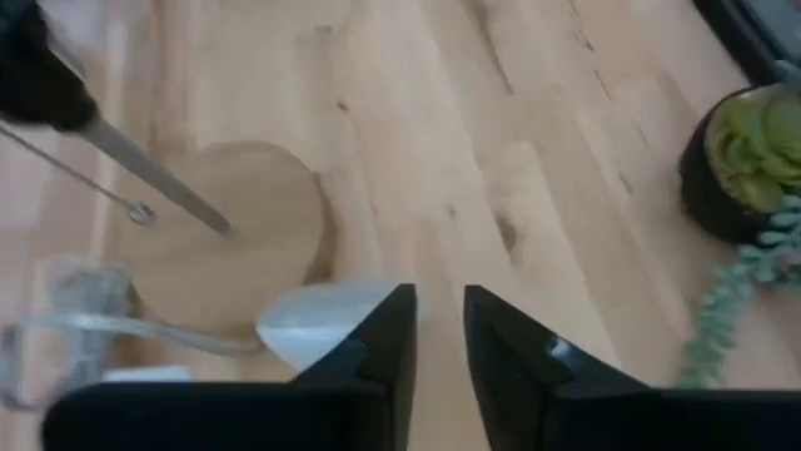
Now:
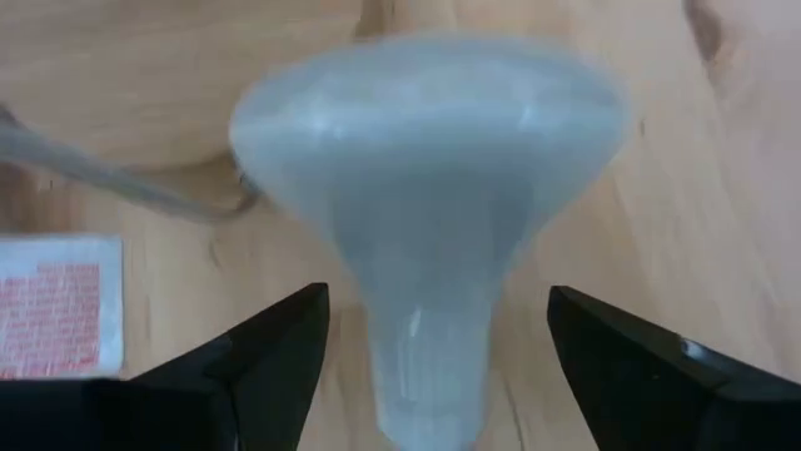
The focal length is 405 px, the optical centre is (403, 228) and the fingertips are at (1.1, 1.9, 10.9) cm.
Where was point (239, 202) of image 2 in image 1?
[256, 346]
